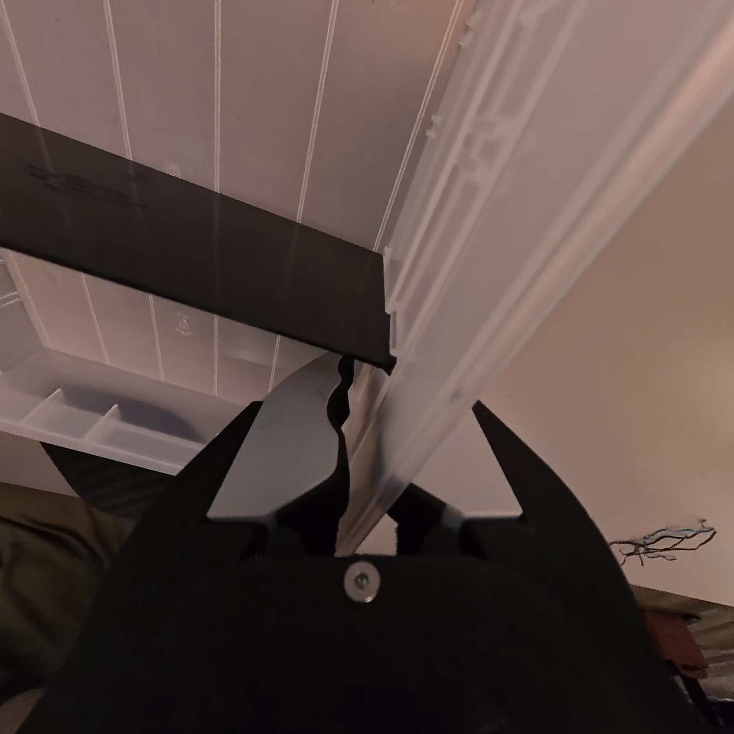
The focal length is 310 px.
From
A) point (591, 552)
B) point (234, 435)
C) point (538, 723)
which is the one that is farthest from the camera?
point (234, 435)

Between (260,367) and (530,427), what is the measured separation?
17.5cm

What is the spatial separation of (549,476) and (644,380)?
0.474 feet

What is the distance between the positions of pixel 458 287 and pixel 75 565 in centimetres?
60.9

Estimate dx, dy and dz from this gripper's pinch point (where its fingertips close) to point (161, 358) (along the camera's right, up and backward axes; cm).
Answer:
(-12.8, -0.2, -4.8)

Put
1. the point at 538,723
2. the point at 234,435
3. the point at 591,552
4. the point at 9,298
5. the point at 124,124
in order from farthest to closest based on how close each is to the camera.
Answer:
the point at 9,298 > the point at 124,124 > the point at 234,435 > the point at 591,552 > the point at 538,723

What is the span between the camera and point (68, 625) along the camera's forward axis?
38.7cm

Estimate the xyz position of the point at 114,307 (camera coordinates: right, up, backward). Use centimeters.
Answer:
(-14.0, 3.3, -17.1)

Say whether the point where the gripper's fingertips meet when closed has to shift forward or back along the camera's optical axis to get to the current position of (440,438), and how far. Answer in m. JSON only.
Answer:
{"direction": "back", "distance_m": 0.083}

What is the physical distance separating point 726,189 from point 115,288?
270 mm

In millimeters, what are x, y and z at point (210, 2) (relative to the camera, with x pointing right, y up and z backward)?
(-49, 113, -96)

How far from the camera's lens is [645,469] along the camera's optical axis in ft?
0.72

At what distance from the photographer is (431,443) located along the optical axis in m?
0.06

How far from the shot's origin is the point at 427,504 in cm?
6.6

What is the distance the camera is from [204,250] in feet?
0.32

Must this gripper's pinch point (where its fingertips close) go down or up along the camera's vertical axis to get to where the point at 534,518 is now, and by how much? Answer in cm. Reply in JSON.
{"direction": "down", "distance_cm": 3.8}

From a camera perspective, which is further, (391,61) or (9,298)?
(9,298)

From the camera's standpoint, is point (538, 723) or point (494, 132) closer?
point (538, 723)

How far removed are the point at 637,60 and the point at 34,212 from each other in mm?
133

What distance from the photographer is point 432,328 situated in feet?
0.23

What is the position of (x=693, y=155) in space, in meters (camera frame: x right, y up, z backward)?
(0.113, 0.073, -0.107)

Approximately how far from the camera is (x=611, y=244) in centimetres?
12.7

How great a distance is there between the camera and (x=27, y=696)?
302 millimetres

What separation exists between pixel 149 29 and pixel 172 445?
0.626 ft

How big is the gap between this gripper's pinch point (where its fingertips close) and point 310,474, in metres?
0.08

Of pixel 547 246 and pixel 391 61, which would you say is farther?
pixel 391 61

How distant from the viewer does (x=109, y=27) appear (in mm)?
101
